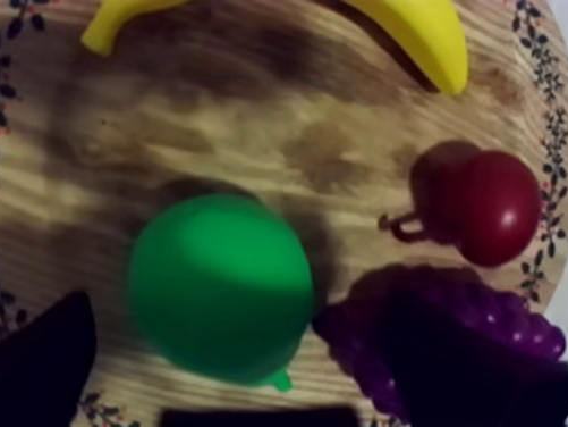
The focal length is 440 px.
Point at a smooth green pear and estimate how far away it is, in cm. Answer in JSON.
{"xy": [220, 284], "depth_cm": 13.3}
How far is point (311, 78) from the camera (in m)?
0.176
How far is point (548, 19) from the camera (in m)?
0.167
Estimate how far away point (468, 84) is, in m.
0.180
